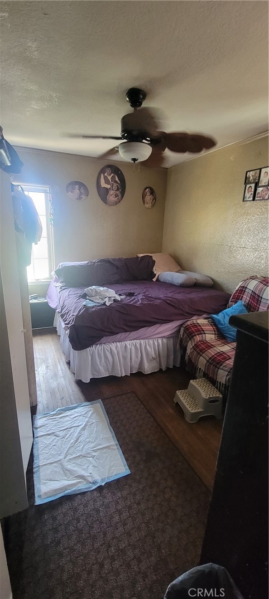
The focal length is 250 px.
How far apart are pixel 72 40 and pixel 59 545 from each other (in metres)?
2.51

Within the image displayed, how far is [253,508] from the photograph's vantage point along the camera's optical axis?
60 centimetres

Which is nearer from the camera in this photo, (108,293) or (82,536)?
(82,536)

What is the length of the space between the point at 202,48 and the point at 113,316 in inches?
73.3

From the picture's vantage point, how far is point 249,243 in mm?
2713

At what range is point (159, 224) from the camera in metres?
4.28

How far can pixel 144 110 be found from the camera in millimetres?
2086

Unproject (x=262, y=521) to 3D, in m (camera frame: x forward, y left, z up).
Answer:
(0.58, -0.30, -0.52)

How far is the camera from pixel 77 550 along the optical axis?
3.73ft

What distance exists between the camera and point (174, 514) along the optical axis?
129 cm

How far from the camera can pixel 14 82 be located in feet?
5.58

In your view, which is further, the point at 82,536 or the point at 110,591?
the point at 82,536

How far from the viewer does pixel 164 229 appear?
4.31 metres

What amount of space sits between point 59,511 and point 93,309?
1379 mm

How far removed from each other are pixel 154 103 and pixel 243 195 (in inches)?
53.7

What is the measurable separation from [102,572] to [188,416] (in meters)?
1.03

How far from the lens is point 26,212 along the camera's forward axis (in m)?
1.74

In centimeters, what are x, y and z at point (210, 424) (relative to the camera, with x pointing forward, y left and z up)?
(190, -58, -95)

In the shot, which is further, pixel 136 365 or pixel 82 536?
pixel 136 365

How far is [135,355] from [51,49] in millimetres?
2261

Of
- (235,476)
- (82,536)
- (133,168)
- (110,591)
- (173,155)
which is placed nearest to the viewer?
(235,476)

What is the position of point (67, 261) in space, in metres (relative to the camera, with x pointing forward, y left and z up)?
(3.77, 1.02, 0.58)

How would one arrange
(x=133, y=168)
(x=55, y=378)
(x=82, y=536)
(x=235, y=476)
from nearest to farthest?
(x=235, y=476), (x=82, y=536), (x=55, y=378), (x=133, y=168)
